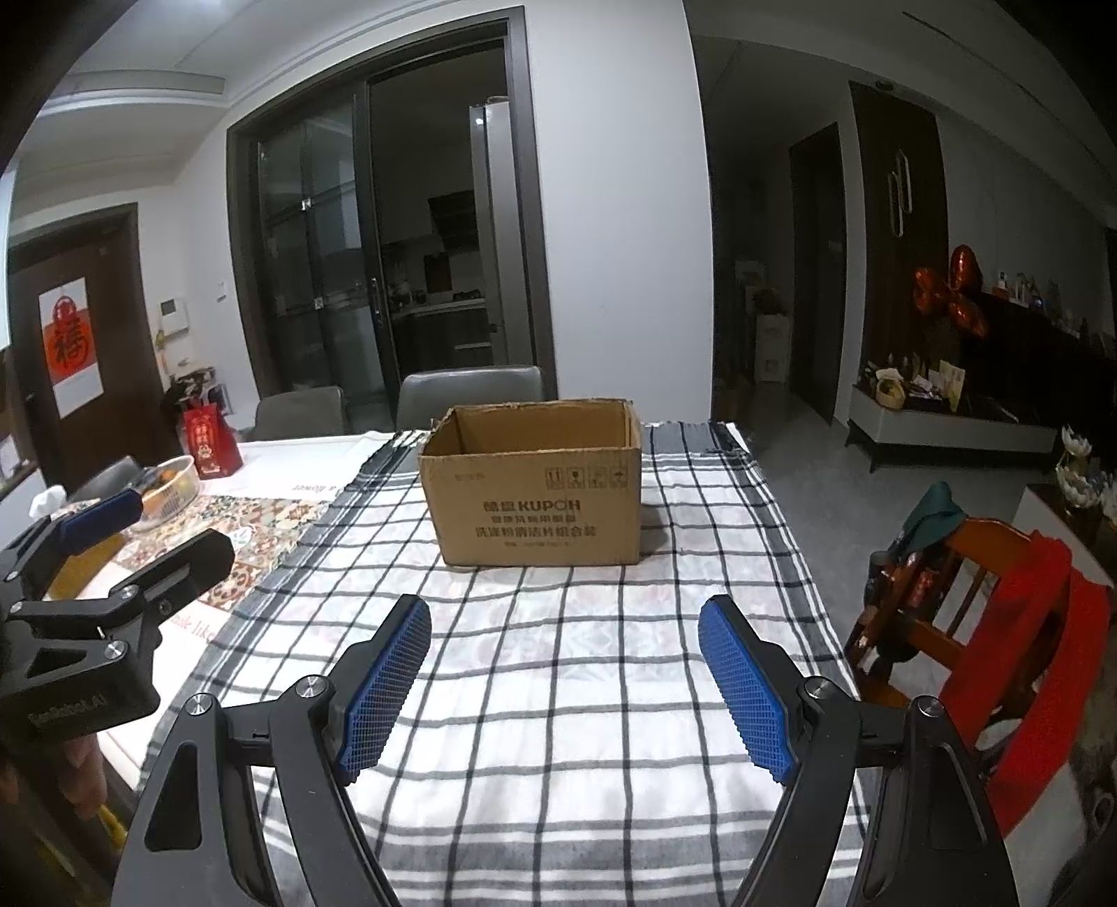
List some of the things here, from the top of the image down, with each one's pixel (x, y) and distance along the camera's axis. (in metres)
- gray chair: [424, 398]; 0.955 m
- gray chair: [306, 413]; 0.990 m
- red gift bag: [212, 444]; 0.788 m
- cardboard box: [553, 483]; 0.432 m
- checkered tablecloth: [561, 735]; 0.305 m

